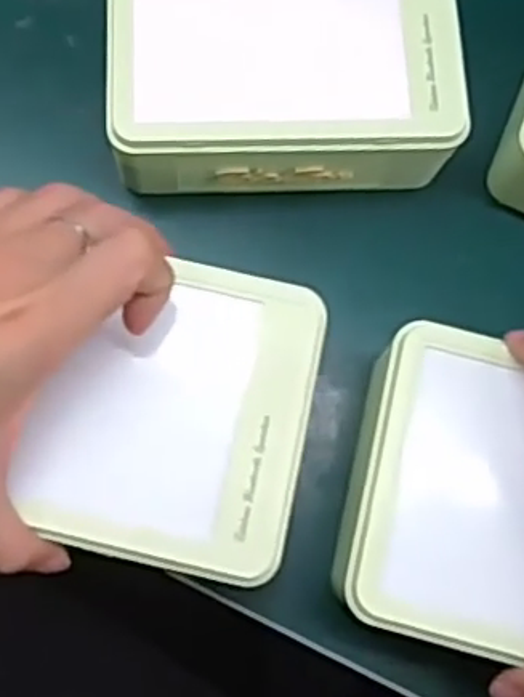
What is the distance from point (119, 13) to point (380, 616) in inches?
9.52

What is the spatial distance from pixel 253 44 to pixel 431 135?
79mm

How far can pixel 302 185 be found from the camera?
14.75 inches

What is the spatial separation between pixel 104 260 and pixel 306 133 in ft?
0.363

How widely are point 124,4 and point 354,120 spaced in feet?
0.341

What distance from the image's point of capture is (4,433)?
0.289m

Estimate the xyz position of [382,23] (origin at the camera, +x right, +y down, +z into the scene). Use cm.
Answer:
(4.8, -13.0, 35.8)

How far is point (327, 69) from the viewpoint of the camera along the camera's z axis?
0.356 meters

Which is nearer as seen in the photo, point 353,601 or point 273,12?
point 353,601

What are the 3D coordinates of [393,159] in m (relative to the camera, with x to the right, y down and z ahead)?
(0.053, -0.076, 0.365)

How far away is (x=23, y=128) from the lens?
397mm

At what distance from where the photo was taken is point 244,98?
349 mm

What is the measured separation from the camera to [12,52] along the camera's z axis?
402 mm

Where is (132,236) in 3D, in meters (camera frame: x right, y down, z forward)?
(-0.041, -0.035, 0.284)

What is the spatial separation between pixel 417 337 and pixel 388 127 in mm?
84

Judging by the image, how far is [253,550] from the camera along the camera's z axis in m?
0.314

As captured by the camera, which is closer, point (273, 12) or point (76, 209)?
point (76, 209)

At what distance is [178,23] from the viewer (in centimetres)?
35.4

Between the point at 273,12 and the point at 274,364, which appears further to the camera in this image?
the point at 273,12

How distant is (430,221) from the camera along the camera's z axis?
408 millimetres

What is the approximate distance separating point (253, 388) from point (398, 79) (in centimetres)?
13.5
